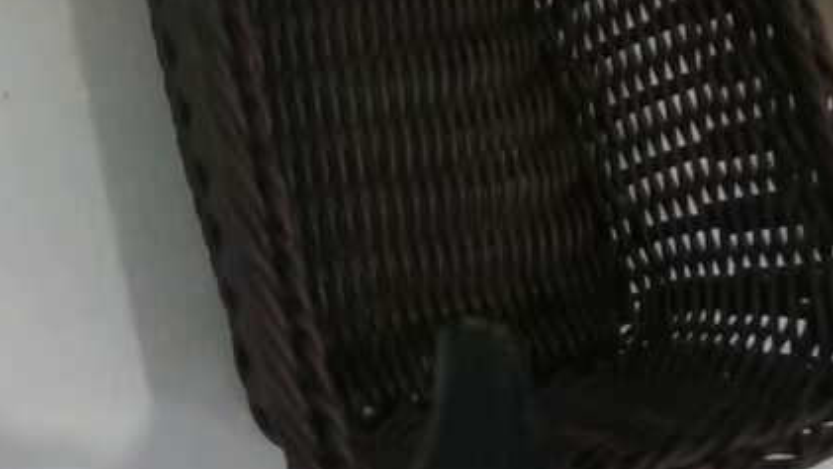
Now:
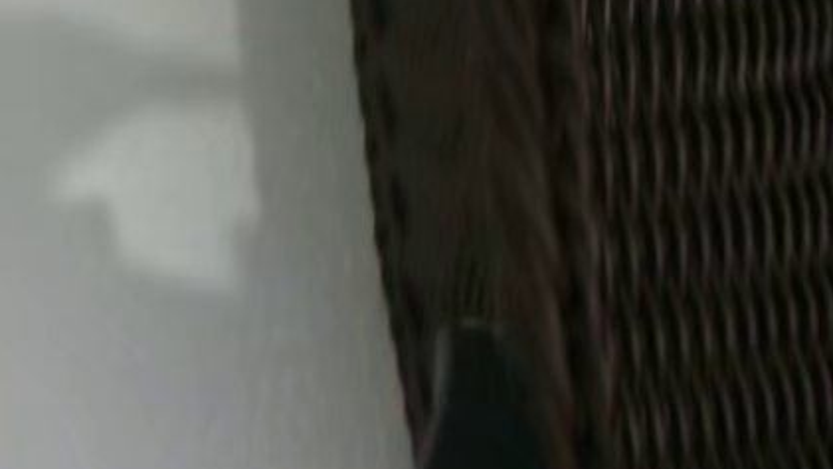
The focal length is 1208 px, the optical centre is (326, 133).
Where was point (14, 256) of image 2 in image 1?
out of view
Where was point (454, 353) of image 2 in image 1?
on the gripper
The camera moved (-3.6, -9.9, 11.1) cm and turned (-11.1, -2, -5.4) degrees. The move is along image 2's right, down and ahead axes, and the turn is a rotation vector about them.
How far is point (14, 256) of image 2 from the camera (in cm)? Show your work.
Same point in image 1: out of view, so can't triangulate
Depth ≈ 25.7 cm
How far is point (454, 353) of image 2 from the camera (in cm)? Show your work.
Same point in image 1: it moves with the camera, so can't triangulate
Depth ≈ 11.7 cm
